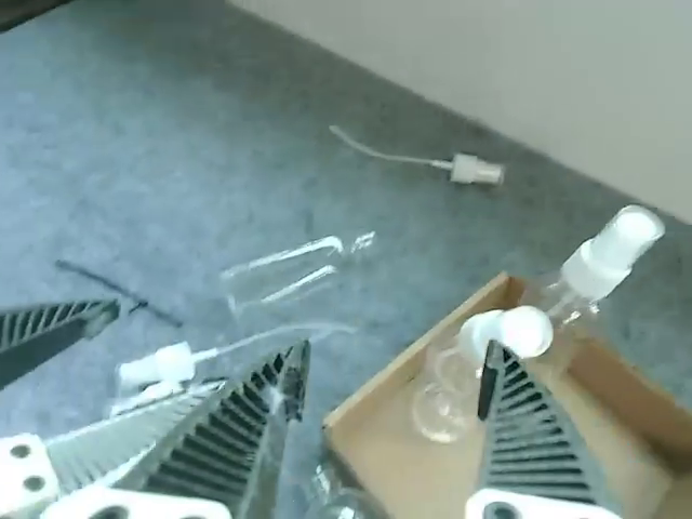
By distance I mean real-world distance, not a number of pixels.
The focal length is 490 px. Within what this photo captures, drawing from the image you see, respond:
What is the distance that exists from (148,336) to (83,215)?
123 millimetres

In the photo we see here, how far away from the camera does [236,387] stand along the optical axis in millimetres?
96

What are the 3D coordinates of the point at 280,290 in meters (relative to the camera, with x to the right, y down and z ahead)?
(-0.054, 0.021, 0.339)

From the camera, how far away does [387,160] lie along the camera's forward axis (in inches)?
16.27

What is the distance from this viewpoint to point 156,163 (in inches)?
15.91

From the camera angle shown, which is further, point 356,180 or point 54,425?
point 356,180

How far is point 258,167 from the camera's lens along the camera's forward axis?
0.405 meters

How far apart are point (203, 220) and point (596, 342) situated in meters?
0.281

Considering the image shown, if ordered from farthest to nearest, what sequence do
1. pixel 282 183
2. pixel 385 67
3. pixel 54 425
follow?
pixel 385 67
pixel 282 183
pixel 54 425

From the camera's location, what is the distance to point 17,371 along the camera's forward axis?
0.546 ft

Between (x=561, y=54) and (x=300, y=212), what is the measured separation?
0.226 metres

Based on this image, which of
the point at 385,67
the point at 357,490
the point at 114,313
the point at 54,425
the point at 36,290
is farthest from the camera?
the point at 385,67

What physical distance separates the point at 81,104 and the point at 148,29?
0.124m

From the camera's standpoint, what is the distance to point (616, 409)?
29.2 cm

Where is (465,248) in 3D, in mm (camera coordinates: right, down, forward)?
(80, -9, 363)

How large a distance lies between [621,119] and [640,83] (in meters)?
0.031

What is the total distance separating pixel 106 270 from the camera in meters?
0.344

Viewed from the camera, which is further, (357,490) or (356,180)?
(356,180)

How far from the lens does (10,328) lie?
16.5 centimetres

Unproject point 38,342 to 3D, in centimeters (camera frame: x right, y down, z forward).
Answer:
(-10.9, 2.8, 16.6)

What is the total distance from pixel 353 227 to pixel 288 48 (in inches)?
9.46

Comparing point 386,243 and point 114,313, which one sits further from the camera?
point 386,243

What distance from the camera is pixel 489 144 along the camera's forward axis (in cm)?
42.8
